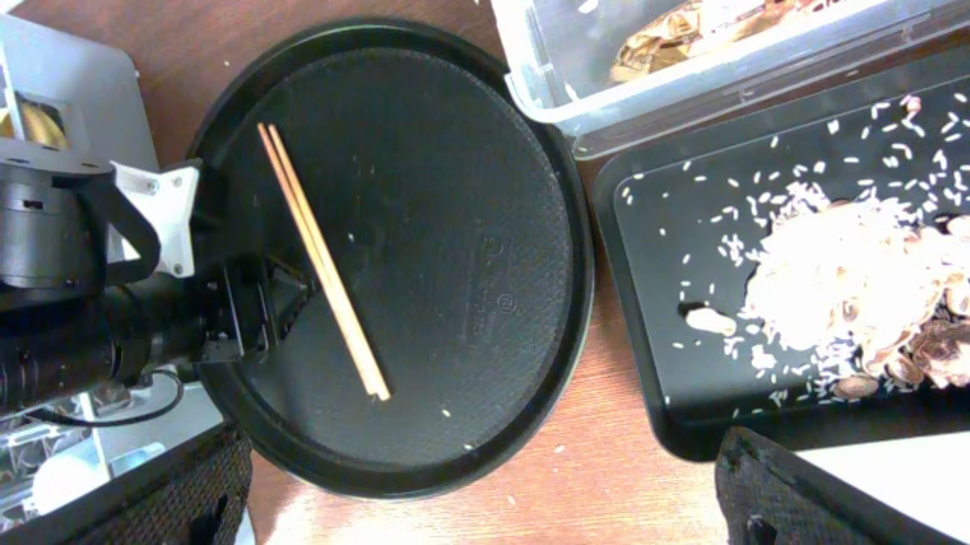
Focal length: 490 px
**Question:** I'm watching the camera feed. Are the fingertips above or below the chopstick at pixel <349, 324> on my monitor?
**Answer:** The fingertips appear below the chopstick at pixel <349, 324> in the 2D image.

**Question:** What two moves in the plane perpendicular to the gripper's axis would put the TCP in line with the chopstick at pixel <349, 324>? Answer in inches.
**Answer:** Shift 4.2 in left and 5.2 in down.

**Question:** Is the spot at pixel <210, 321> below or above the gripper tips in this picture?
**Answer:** The spot at pixel <210, 321> appears above the gripper tips in the picture.

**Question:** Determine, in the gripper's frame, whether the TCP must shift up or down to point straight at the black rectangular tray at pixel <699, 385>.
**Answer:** Go down.

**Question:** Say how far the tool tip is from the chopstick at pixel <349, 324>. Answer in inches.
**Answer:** About 12.5 in from the chopstick at pixel <349, 324>.

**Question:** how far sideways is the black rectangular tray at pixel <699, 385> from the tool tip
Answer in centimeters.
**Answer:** Maybe 14.0 cm right.

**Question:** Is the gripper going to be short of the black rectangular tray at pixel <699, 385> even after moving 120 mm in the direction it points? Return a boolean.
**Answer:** true

